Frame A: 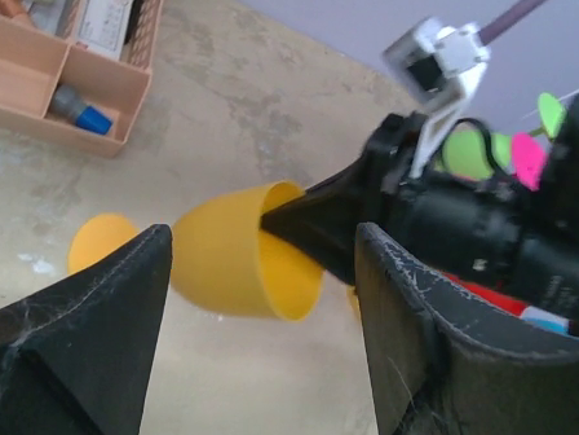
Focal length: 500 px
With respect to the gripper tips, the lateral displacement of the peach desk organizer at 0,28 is 25.3 cm to the left.
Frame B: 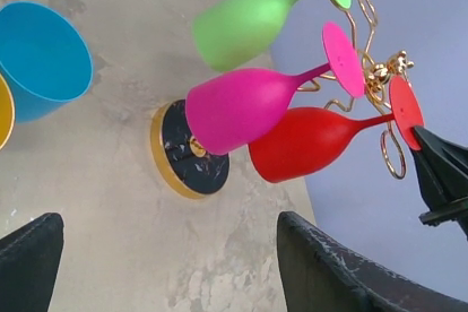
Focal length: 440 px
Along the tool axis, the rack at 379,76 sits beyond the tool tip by 29.9 cm.
